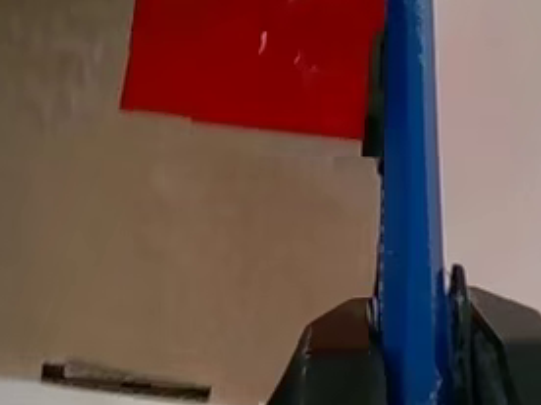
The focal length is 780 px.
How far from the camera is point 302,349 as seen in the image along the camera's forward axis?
7.8cm

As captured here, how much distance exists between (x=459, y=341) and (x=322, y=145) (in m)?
0.065

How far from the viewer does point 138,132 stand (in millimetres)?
146

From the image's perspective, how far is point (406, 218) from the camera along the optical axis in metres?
0.087

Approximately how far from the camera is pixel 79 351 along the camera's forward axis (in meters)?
0.150

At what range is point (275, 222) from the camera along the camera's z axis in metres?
0.140

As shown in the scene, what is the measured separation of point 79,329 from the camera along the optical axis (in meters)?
0.150

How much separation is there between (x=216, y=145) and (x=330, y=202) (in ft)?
0.076

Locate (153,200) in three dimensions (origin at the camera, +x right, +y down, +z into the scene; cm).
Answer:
(-2.1, 0.0, 14.6)

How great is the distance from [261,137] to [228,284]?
1.08 inches

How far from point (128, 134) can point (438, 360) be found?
3.44 inches

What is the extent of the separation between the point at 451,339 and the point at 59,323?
92 mm

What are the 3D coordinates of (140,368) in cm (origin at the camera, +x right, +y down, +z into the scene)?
(-2.4, 3.1, 14.7)

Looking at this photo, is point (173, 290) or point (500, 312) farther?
point (173, 290)

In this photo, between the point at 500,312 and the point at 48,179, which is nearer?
the point at 500,312

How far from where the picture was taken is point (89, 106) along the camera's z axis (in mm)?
148

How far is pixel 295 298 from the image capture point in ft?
0.457

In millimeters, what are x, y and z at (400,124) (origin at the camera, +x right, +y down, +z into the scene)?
(16, -10, 96)

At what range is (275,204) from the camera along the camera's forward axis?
0.461ft
